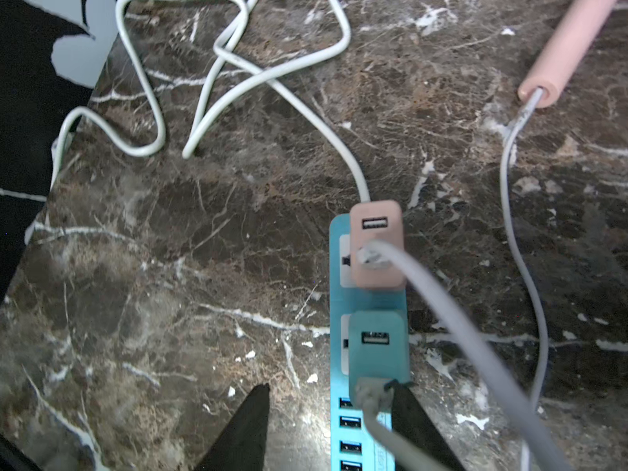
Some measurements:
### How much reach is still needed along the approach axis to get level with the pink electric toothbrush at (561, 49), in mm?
Roughly 152 millimetres.

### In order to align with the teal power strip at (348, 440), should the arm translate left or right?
Hmm, right.

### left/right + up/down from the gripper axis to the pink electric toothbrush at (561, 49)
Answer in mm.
Move 156 millimetres right and 117 millimetres up.

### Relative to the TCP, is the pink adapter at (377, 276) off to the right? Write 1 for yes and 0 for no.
1

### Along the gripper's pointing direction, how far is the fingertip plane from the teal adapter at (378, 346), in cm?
Roughly 2.4 centimetres.

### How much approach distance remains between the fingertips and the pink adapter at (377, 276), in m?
0.043 metres forward.

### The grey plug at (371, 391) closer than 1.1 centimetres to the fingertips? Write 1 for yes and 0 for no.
0

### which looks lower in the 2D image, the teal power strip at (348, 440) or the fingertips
The teal power strip at (348, 440) is lower in the 2D image.

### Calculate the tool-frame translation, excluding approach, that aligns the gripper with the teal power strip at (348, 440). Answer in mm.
Move the gripper 11 millimetres right and 78 millimetres down.

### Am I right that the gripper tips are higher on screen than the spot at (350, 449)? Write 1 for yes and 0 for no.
1.

